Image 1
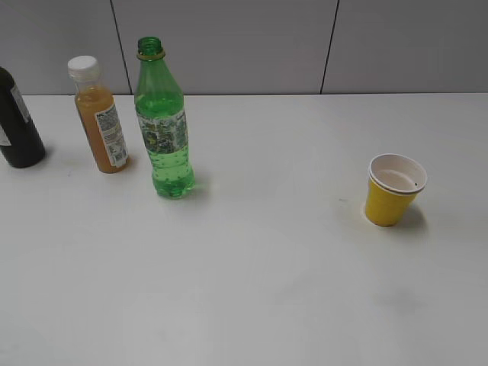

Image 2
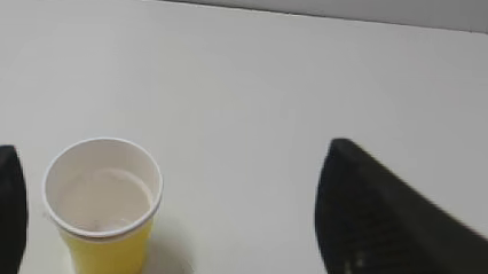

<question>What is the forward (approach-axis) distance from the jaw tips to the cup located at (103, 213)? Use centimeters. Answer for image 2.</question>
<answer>21.4 centimeters</answer>
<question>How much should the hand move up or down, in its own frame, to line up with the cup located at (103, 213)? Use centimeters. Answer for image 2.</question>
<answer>down: 17.5 centimeters</answer>
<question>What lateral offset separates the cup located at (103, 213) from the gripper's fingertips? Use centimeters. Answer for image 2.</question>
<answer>left: 4.6 centimeters</answer>
